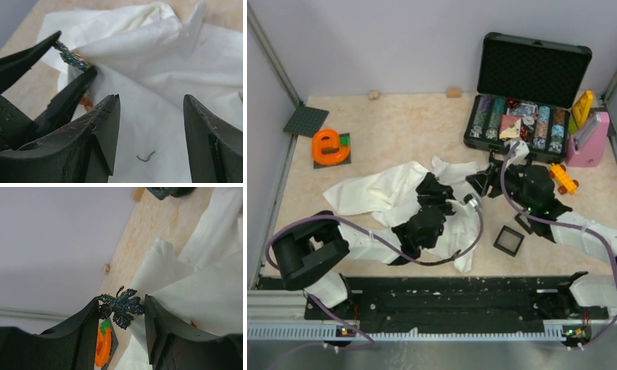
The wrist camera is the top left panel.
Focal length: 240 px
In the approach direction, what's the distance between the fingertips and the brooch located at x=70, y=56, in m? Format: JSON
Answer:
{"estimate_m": 0.066}
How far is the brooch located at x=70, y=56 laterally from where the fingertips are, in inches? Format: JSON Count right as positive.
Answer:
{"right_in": -2.9}
